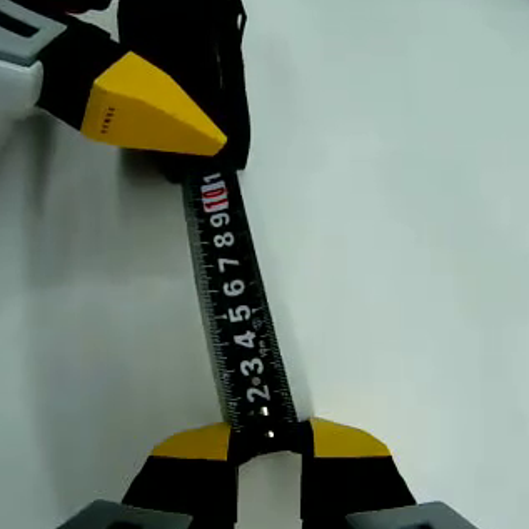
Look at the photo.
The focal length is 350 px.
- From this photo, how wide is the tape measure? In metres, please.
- Approximately 0.022m.
